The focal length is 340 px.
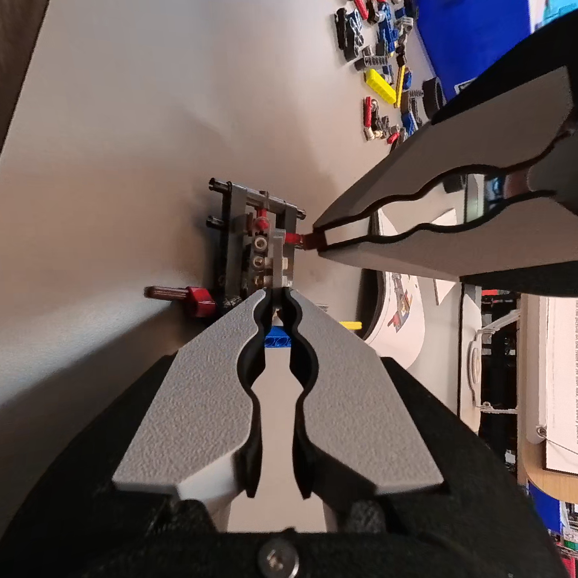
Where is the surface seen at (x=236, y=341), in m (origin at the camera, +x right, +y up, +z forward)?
(-0.015, -0.016, 0.098)

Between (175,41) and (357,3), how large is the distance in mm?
214

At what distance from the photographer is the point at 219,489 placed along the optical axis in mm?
65

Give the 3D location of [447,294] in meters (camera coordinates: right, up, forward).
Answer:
(0.222, -0.014, 0.493)

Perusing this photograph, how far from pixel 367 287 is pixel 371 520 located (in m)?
0.242

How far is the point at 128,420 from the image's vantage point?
72 mm

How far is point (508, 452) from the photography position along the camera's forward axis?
1512 mm

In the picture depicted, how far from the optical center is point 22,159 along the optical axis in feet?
0.341

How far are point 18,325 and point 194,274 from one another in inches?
2.62

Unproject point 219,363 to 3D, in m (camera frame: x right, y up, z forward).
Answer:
(-0.019, -0.021, 0.090)

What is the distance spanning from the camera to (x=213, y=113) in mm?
168

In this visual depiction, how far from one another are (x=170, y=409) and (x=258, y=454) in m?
0.022

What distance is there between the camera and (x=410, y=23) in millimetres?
369

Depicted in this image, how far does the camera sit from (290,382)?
0.197 metres

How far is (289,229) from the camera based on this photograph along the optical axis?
17.3cm

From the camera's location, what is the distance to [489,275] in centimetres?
14.1

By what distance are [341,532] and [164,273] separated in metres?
0.114
